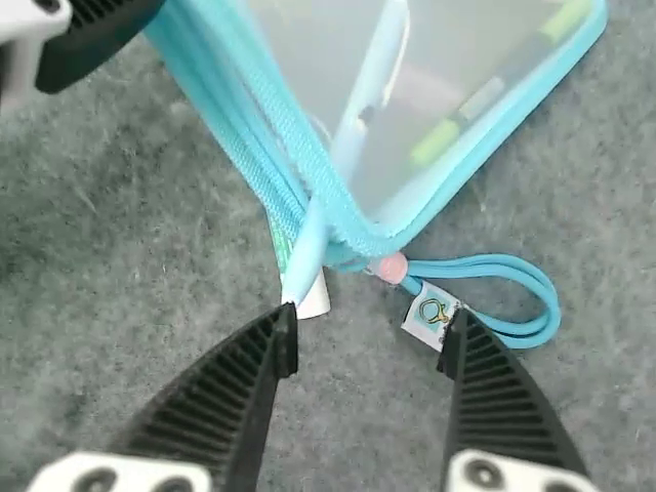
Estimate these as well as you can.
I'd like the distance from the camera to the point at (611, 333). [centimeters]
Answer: ~24.6 cm
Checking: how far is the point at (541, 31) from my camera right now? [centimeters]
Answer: ~24.3 cm
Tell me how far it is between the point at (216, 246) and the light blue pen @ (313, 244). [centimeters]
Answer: ~7.6 cm
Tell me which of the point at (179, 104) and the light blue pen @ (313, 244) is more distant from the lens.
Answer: the point at (179, 104)
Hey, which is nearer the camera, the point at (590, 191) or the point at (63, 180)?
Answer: the point at (63, 180)
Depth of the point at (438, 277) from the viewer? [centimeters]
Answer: ~22.9 cm
